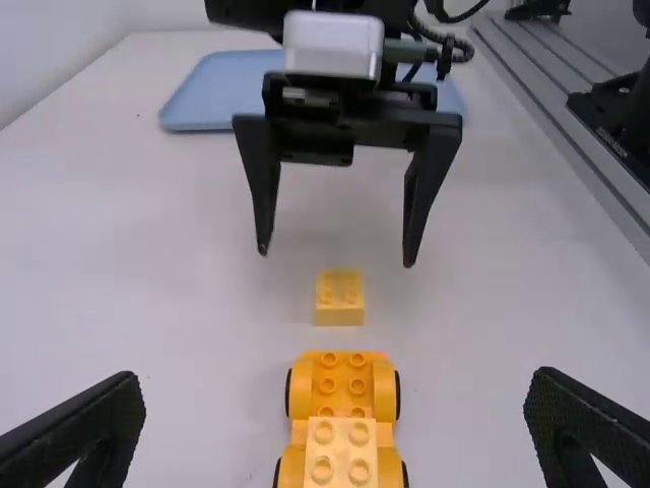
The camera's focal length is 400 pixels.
* **jaw tip to the yellow block seen at [339, 287] distance:** 17.7 centimeters
